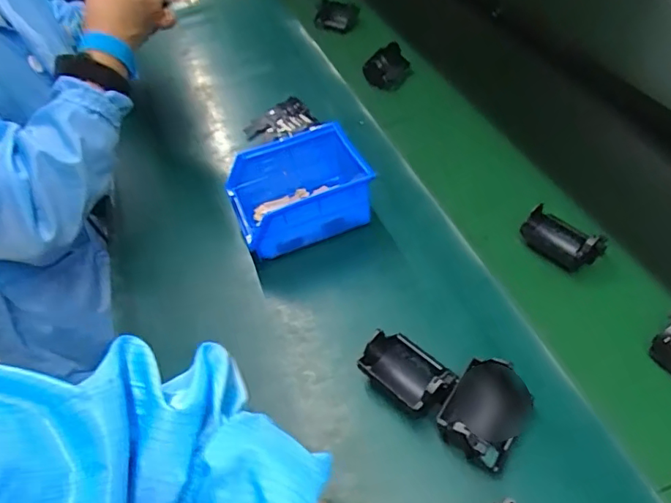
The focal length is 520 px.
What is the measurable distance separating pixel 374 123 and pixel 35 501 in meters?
0.560

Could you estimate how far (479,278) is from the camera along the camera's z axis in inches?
18.75

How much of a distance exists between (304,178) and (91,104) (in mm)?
232

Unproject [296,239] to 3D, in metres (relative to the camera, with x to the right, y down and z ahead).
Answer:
(-0.040, -0.013, 0.544)

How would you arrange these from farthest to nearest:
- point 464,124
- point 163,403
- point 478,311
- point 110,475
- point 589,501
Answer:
1. point 464,124
2. point 478,311
3. point 589,501
4. point 163,403
5. point 110,475

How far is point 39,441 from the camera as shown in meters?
0.271

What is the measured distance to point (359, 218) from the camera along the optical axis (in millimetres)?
554

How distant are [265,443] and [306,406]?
0.125 metres

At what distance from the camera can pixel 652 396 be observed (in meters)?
0.418

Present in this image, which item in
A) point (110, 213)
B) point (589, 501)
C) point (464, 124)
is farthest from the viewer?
point (464, 124)

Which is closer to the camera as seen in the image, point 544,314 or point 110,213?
point 544,314

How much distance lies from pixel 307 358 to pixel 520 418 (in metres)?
0.182

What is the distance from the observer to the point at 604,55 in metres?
0.947

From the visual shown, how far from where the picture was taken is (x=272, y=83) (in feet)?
2.695

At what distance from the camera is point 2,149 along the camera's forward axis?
491 mm

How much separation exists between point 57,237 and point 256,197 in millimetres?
211

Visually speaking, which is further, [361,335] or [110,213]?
[110,213]

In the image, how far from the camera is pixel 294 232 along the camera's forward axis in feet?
1.756

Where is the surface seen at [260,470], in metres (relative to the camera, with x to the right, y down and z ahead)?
(-0.042, 0.124, 0.297)

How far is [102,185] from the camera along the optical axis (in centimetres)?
56.5

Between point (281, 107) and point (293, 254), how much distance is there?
0.276 m

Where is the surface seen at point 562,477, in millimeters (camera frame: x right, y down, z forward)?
(158, 157, 365)

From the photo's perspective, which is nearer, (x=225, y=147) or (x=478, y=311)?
(x=478, y=311)
